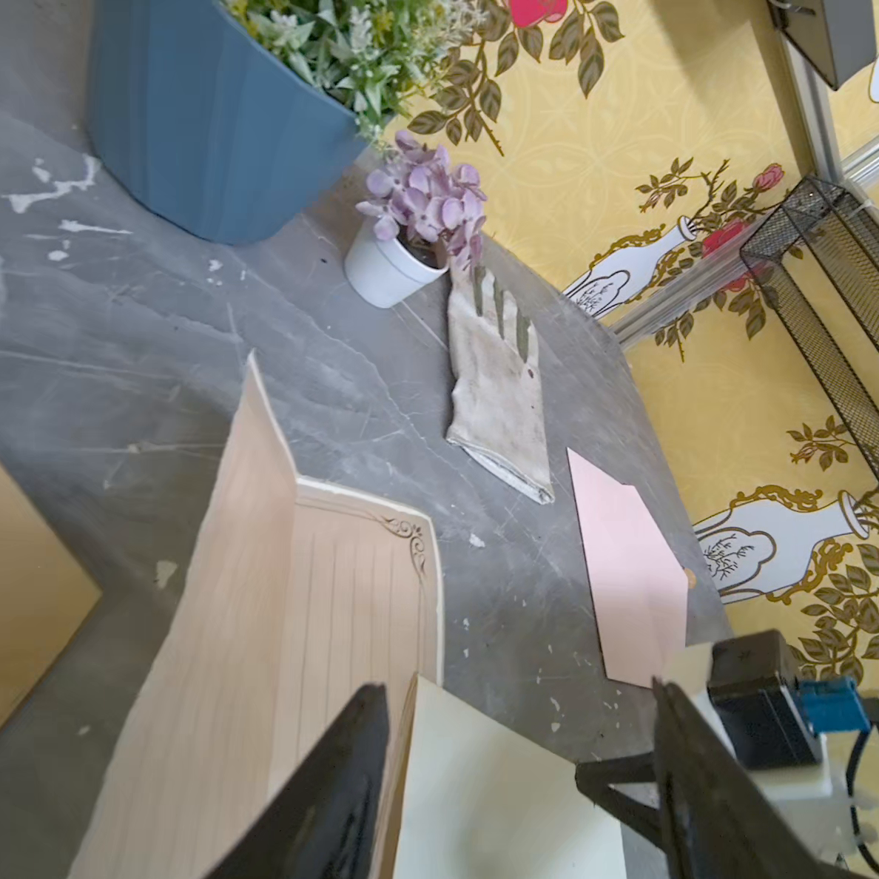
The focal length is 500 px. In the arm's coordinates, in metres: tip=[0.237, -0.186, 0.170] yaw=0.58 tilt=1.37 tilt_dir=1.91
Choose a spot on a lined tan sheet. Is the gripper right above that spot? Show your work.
Lined tan sheet: pixel (308, 612)
Where the gripper would land: (164, 822)
Gap right in the picture ≈ 0.028 m
Gap up in the picture ≈ 0.082 m
Picture right, in the arm's axes = (cos(yaw), sin(yaw)) = (cos(0.58), sin(0.58)) = (0.836, 0.548)
Picture up, in the arm's axes = (-sin(yaw), cos(yaw)) = (-0.548, 0.836)
Move = gap right × picture right + gap up × picture up = 0.028 × (0.836, 0.548) + 0.082 × (-0.548, 0.836) = (-0.022, 0.084) m
Goal = tip + move = (0.237, -0.186) + (-0.022, 0.084) = (0.215, -0.102) m
Distance to move = √((-0.022)² + 0.084²) = 0.087 m
Lined up (within 0.02 m)? 0.087 ≥ 0.02, so no
